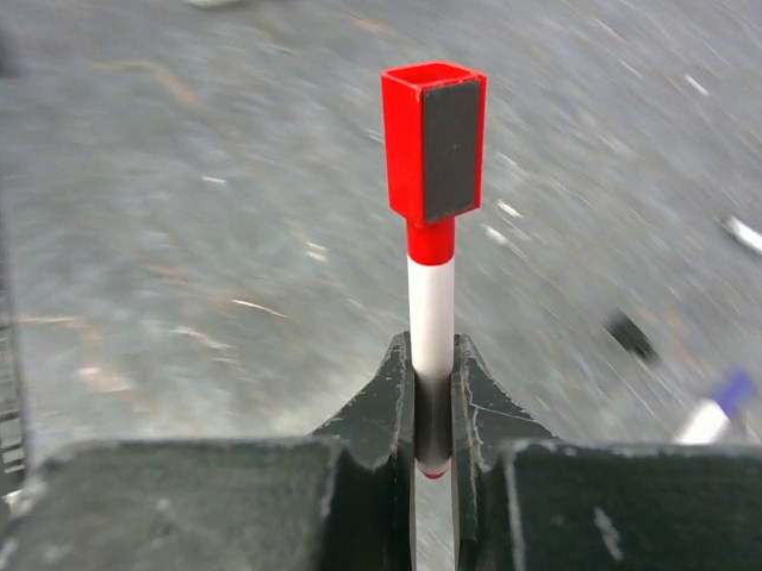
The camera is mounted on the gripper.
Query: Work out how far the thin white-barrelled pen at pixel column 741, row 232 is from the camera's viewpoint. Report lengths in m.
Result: 0.363 m
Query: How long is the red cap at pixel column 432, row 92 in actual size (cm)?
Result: 3.5 cm
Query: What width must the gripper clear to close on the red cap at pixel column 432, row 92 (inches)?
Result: 0.6 in
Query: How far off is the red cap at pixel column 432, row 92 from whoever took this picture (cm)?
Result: 7.7 cm
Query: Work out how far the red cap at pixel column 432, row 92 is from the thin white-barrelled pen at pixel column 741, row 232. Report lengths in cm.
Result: 35.7 cm
